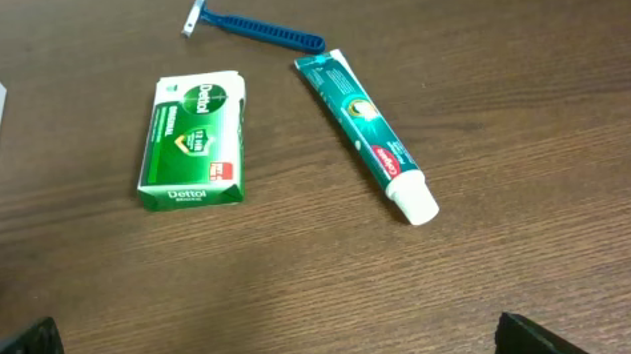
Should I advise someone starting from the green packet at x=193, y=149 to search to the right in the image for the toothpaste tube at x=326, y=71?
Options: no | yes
yes

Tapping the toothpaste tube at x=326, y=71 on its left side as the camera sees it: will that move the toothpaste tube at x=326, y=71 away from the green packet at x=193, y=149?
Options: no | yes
yes

